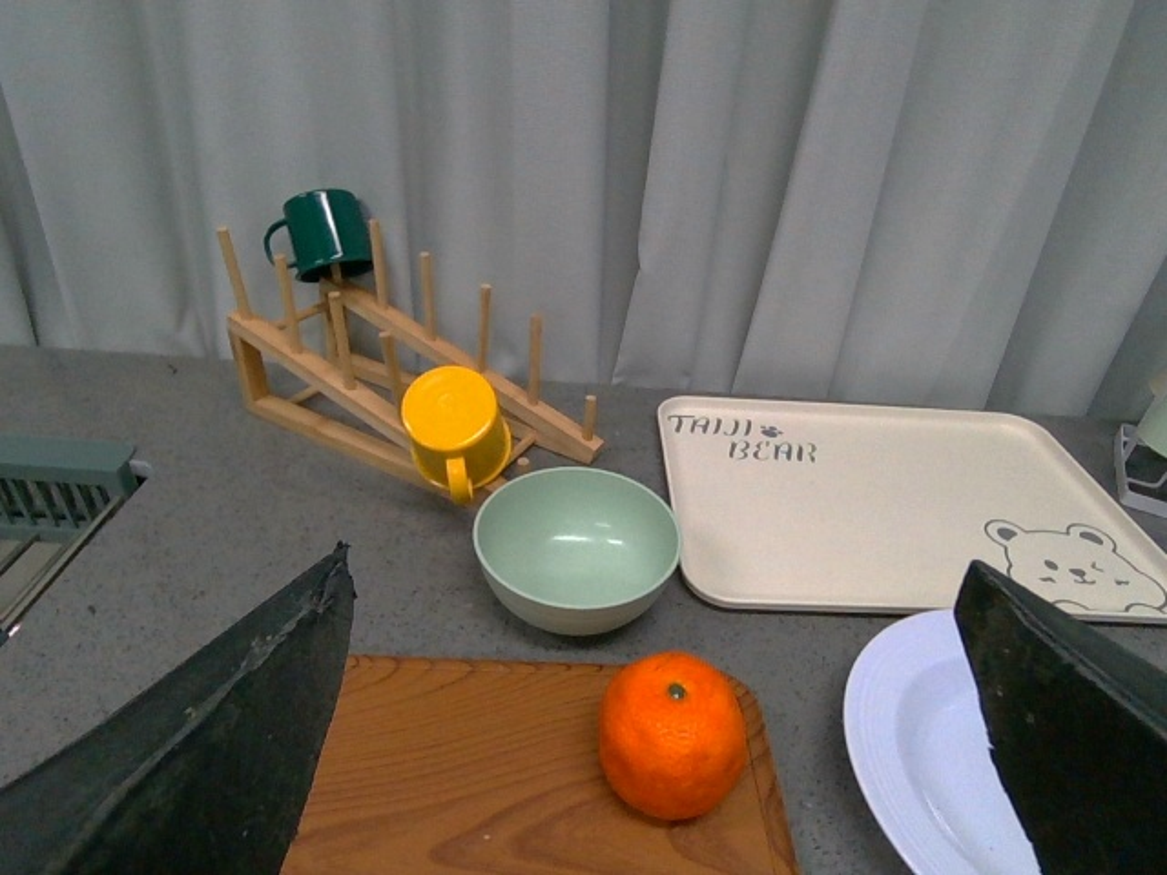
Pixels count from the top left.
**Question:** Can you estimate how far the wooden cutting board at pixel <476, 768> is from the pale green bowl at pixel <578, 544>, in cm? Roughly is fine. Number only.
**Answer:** 19

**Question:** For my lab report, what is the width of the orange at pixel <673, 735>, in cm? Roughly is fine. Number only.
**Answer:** 7

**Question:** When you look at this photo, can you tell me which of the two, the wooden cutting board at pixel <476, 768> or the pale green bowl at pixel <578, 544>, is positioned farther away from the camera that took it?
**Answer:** pale green bowl

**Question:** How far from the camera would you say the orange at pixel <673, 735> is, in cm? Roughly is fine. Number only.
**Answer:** 34

